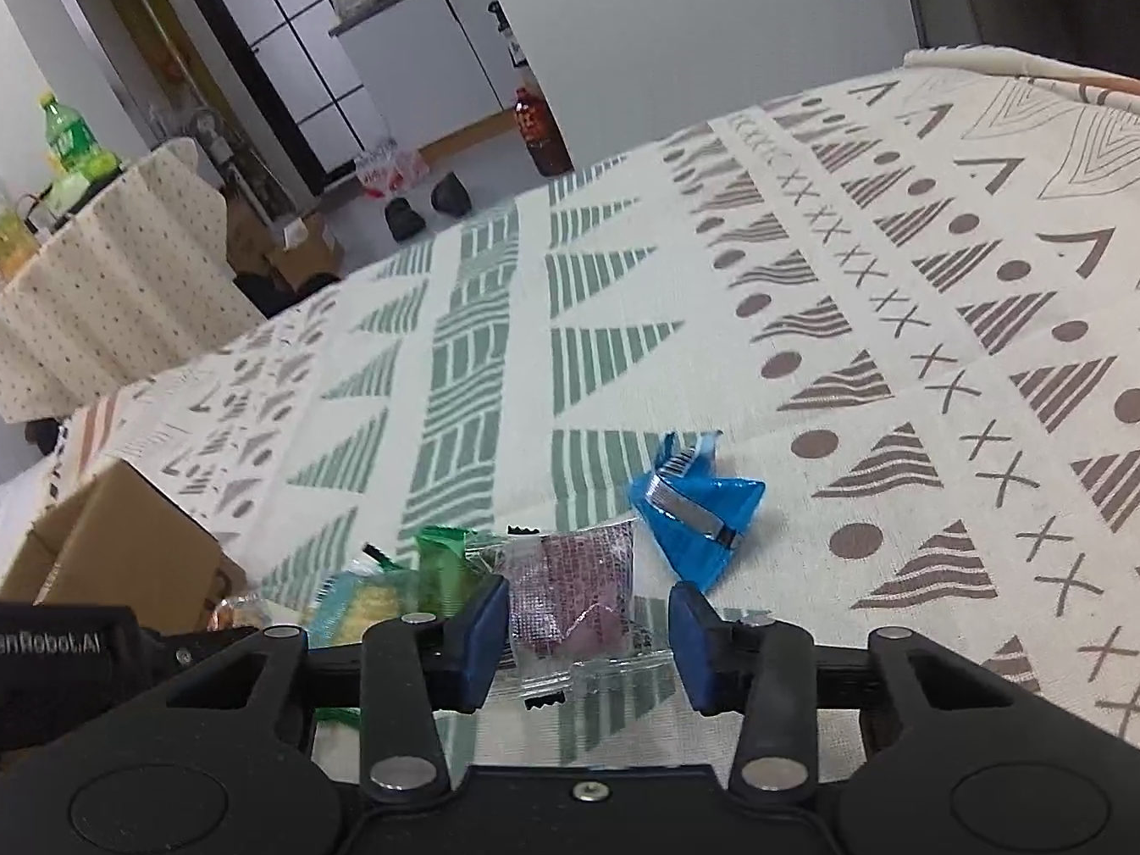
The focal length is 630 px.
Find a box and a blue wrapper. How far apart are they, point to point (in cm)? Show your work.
Box: at (118, 544), depth ≈ 21.2 cm
Blue wrapper: at (697, 513), depth ≈ 19.5 cm
Offset across the image ≈ 23.6 cm
Depth offset = 21.2 − 19.5 = 1.7 cm
Straight-line distance = √(offset across the image² + depth offset²) = √(23.6² + 1.7²) = 23.7 cm
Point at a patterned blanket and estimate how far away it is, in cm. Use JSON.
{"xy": [951, 307], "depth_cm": 23.0}
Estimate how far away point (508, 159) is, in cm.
199.7
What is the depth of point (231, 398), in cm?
50.1
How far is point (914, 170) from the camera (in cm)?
30.0
